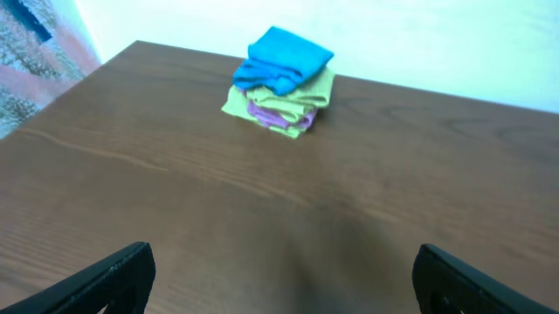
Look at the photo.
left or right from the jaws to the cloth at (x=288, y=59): right
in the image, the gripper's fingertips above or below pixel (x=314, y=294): above
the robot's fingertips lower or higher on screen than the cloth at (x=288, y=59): lower
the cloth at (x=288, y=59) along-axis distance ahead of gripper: 0.39 m
